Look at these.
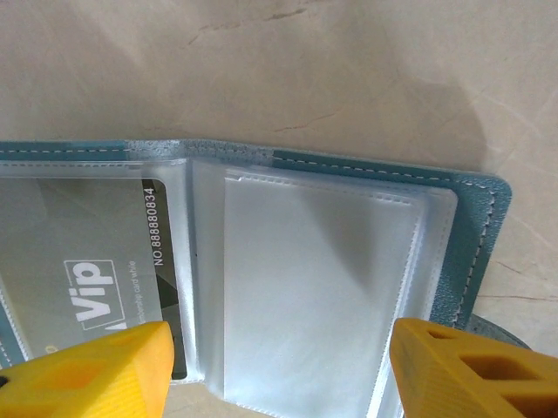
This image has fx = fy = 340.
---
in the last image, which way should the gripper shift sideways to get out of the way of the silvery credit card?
right
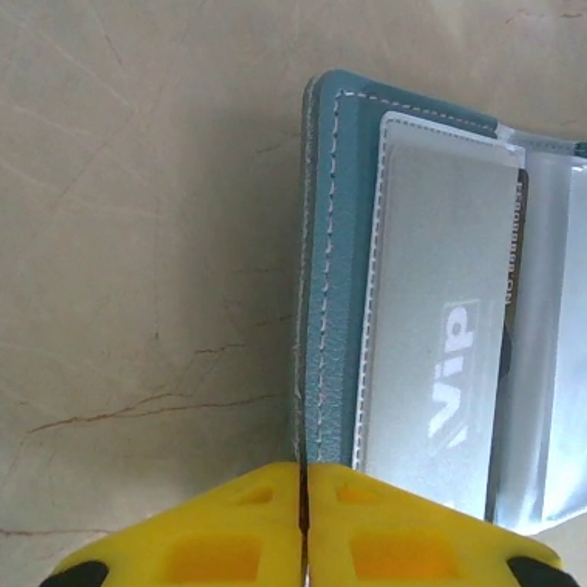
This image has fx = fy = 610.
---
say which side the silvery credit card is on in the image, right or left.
right
